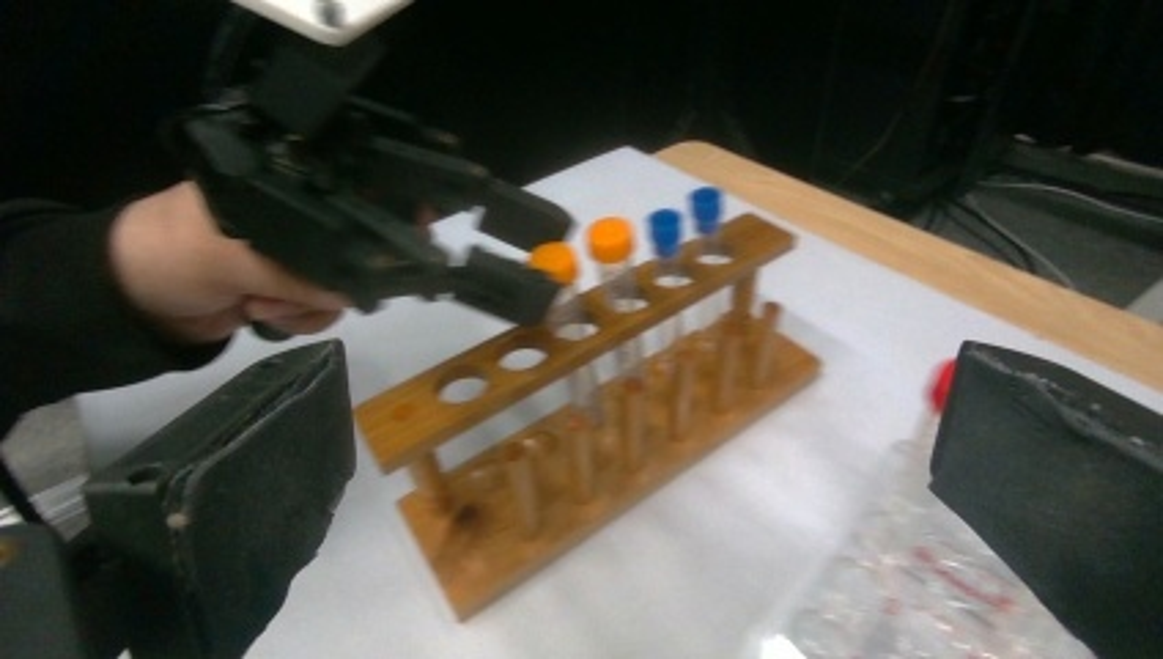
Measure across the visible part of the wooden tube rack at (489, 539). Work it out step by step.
Physical size ~ 20.6 cm
Edges: (403, 515), (774, 330)
Size in pixels = sqrt((774 - 403)**2 + (515 - 330)**2) = 415 px
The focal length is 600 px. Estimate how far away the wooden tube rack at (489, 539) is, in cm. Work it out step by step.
Distance = focal length * physical size / size in pixels = 600 * 20.6 / 415 = 29.8 cm
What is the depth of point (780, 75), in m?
1.466
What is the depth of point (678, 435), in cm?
30.5
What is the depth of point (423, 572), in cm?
28.1
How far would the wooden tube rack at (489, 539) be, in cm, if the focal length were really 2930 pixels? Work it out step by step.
Distance = focal length * physical size / size in pixels = 2930 * 20.6 / 415 = 145.4 cm
